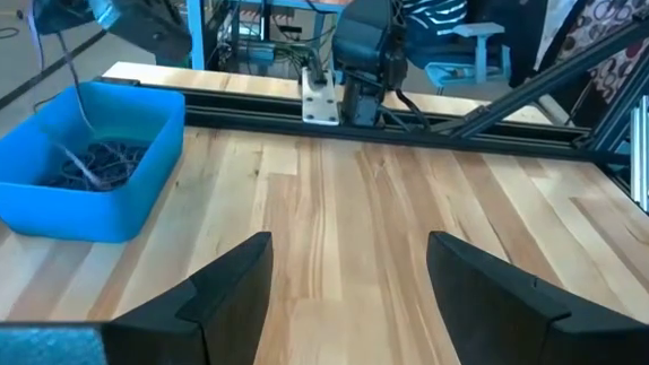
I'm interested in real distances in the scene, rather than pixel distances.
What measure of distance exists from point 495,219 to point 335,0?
118.1 cm

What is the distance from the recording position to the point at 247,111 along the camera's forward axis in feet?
1.674

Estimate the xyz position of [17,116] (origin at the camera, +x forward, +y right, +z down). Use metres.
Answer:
(1.961, -1.674, -0.358)

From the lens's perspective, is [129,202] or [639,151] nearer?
[129,202]

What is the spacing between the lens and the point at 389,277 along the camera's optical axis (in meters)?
0.337

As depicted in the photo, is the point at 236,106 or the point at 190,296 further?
the point at 236,106

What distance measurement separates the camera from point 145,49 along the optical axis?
21.3cm

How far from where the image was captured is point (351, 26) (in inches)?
17.19

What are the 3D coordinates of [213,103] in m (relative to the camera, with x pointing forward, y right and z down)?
(0.525, -0.160, -0.114)

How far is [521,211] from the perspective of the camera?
17.28 inches

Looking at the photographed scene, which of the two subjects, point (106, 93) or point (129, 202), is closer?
point (129, 202)

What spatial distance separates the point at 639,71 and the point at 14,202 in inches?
27.81

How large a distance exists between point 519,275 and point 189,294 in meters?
0.066

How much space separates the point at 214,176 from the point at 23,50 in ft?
10.242

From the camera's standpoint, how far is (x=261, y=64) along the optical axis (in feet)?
7.802

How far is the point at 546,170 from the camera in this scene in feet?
1.710

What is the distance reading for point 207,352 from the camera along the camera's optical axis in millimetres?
59
